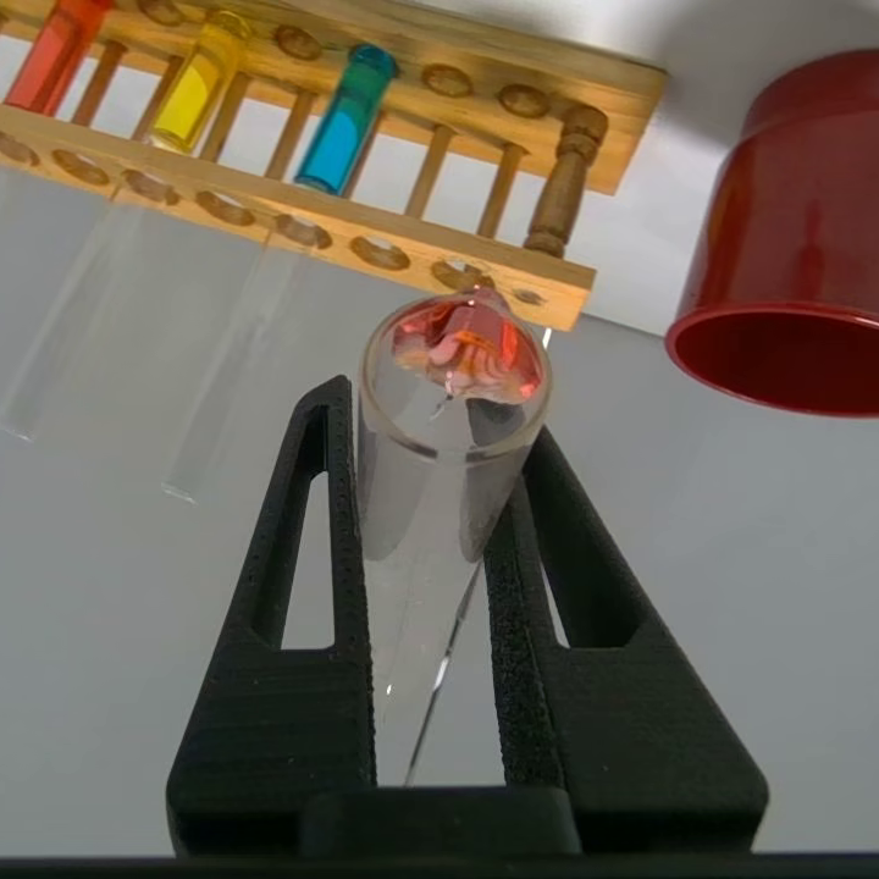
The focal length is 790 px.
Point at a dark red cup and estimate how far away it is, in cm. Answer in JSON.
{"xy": [838, 231], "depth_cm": 21.3}
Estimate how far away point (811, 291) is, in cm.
20.9
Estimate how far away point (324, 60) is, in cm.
30.1
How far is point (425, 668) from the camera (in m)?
0.440
